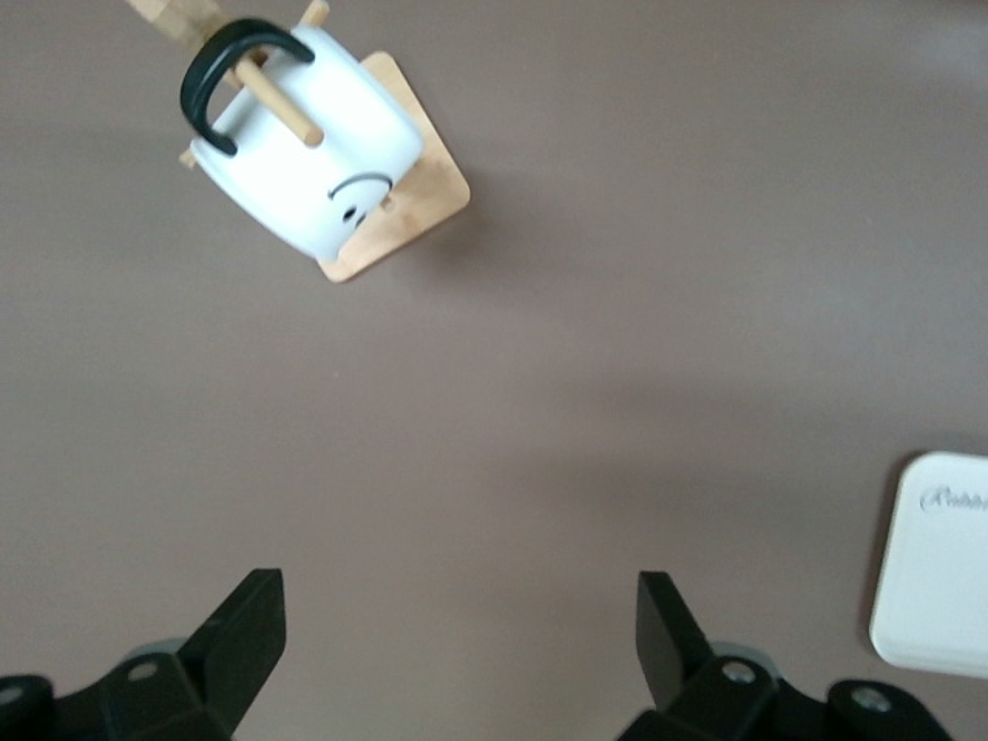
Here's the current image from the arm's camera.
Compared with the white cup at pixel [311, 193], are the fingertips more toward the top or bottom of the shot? bottom
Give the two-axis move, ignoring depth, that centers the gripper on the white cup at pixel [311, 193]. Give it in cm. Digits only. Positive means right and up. -8.4, 14.1
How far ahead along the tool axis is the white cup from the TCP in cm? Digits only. 14.6
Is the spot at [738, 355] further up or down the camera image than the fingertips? up
